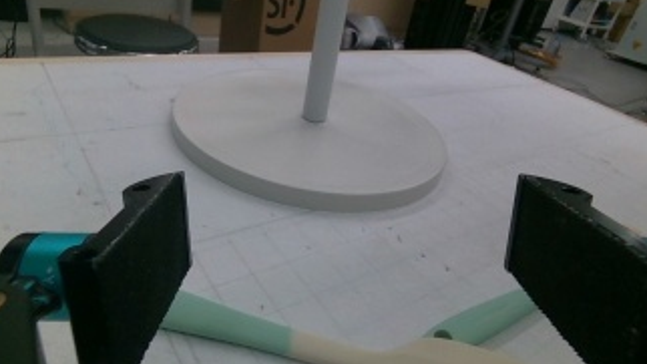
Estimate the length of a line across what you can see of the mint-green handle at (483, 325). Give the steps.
Actual size ~ 1.4 cm
Edge pixels: (474, 308), (490, 338)
Apparent size = sqrt((490 - 474)**2 + (338 - 308)**2) = 34 px
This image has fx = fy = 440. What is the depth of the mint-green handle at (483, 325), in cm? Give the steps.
Distance from the camera = focal length * actual size / apparent size = 440 * 1.4 / 34 = 18.1 cm
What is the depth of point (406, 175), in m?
0.286
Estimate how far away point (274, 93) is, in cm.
36.6
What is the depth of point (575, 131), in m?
0.455
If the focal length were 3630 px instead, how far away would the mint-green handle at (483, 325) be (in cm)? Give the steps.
Distance from the camera = focal length * actual size / apparent size = 3630 * 1.4 / 34 = 149.5 cm
